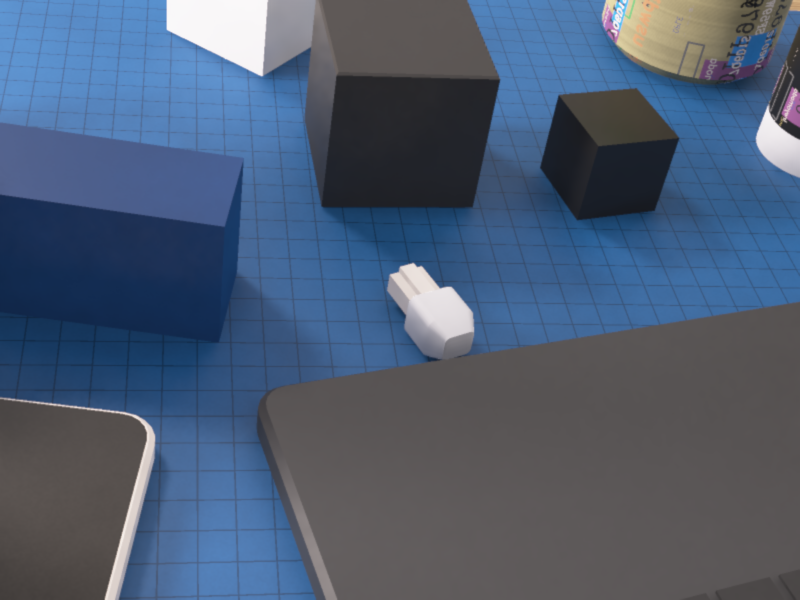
Ranking the cube seen at (398, 103) and the spot at (10, 200) by depth, the farther comes out as the cube seen at (398, 103).
As the crow flies, the cube seen at (398, 103) to the spot at (215, 158) is 69 millimeters.
Along the camera's viewing axis, the plug seen at (432, 313) is 364 millimeters out.
The z-distance from the camera to the spot at (461, 19) is 421 millimeters.
The distance between the camera and the spot at (107, 106) comes out to 448 millimeters.
In this image, the depth of the spot at (545, 221) is roughly 431 millimeters.
The spot at (455, 48) sits 405 millimeters from the camera.
In this image, the spot at (211, 144) is behind the spot at (215, 158) by roughly 81 millimeters.
